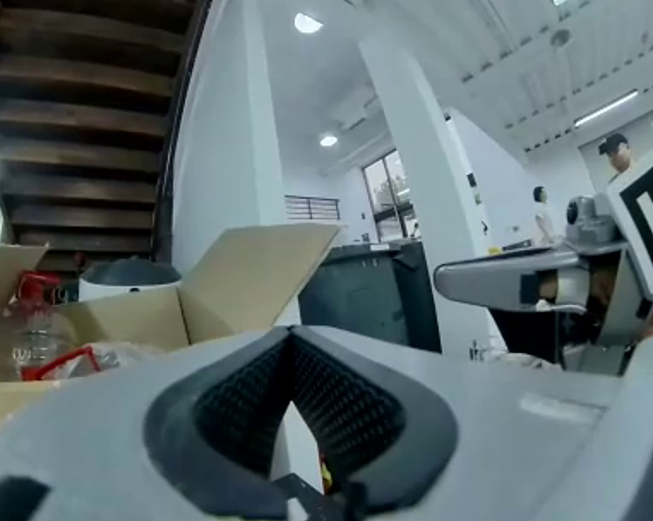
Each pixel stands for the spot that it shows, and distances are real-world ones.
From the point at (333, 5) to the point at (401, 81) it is 0.58 m.
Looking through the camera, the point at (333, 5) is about 1.01 m away.
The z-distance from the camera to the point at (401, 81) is 1.17 m.
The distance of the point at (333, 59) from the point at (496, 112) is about 2.71 m.
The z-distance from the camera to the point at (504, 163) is 4.85 m.
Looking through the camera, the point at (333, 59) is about 3.58 m away.
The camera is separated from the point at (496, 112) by 2.86 m.
